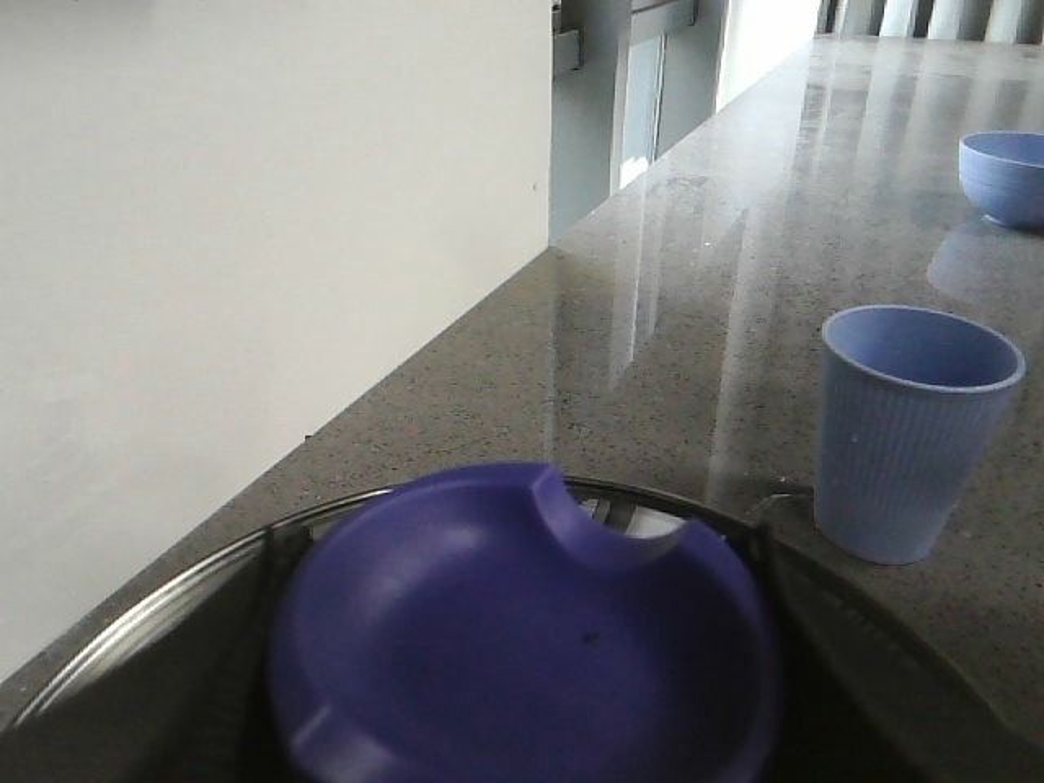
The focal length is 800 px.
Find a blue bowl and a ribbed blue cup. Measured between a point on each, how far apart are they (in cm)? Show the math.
Blue bowl: pixel (1004, 172), depth ≈ 76.5 cm
Ribbed blue cup: pixel (906, 431), depth ≈ 34.4 cm
Gap in the image plane ≈ 35.7 cm
Depth gap = 76.5 - 34.4 = 42.1 cm
Straight-line distance = √(gap in the image plane² + depth gap²) = √(35.7² + 42.1²) = 55.2 cm
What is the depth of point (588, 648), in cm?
8.6
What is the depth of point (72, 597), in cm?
34.9
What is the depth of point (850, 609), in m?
0.083
